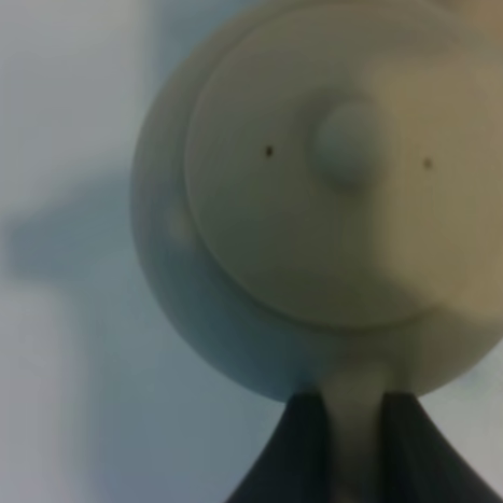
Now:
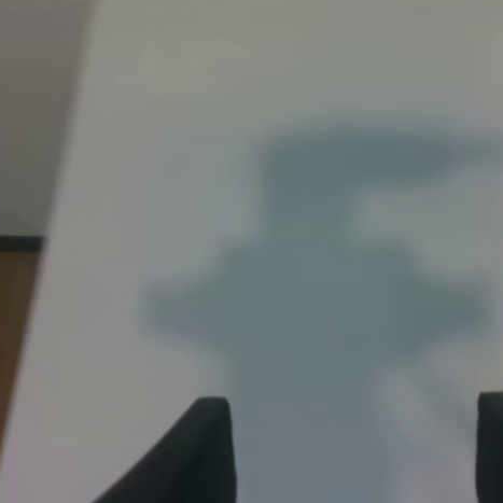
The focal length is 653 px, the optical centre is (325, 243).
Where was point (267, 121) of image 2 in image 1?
out of view
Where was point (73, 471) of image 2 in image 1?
out of view
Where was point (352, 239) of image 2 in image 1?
out of view
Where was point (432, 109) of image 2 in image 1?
out of view
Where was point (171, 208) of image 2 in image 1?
out of view
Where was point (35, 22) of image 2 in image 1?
out of view
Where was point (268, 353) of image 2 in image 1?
out of view
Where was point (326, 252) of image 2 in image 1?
out of view
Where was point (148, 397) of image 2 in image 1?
out of view
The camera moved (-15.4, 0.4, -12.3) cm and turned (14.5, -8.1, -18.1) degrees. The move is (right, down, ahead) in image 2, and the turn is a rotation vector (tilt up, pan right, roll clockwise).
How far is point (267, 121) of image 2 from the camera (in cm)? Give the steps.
Same point in image 1: out of view, so can't triangulate
Estimated depth ≈ 38.5 cm
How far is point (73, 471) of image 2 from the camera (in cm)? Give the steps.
Same point in image 1: out of view, so can't triangulate
Estimated depth ≈ 31.3 cm
